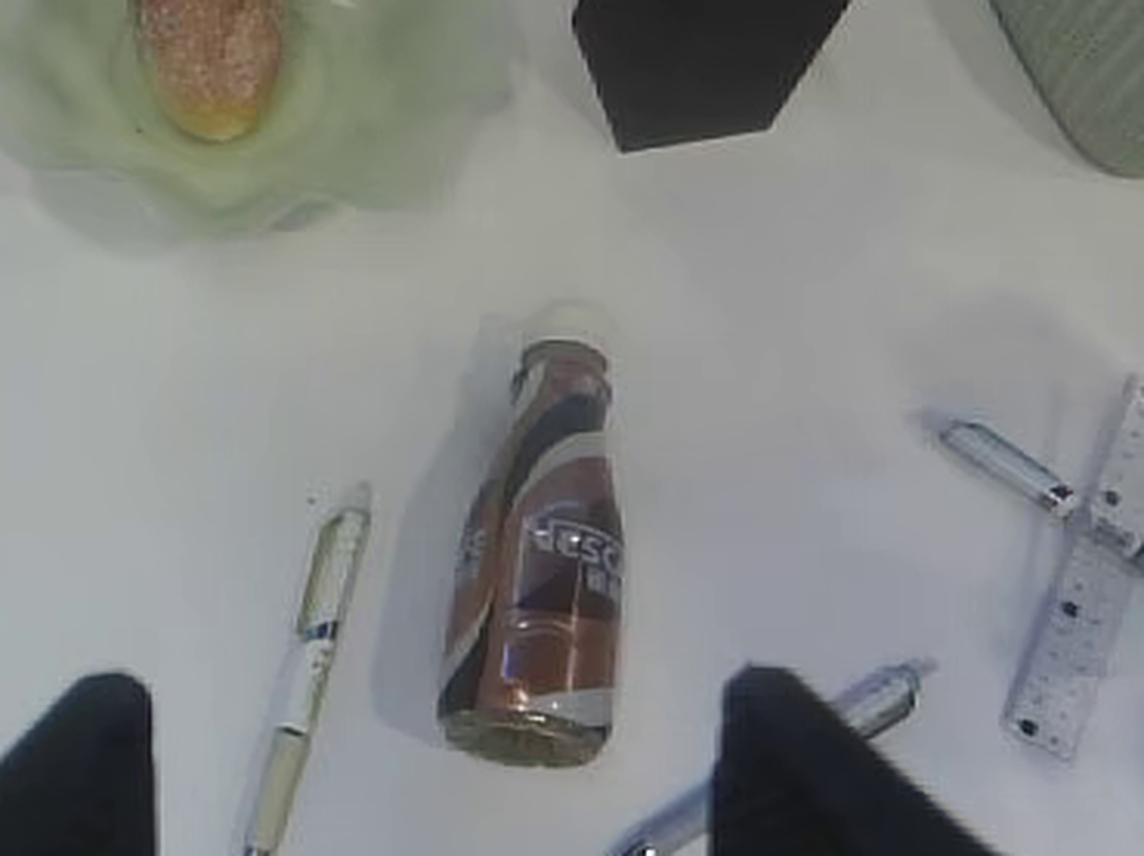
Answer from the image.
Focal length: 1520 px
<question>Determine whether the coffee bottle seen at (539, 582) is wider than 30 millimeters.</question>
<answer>Yes</answer>
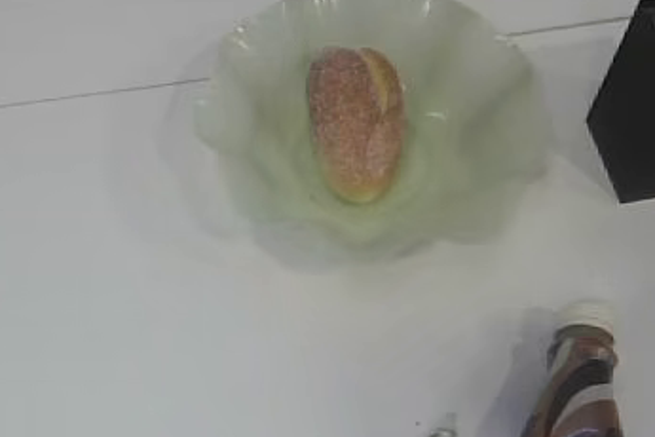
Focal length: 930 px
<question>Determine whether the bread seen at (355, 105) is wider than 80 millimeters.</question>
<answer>No</answer>
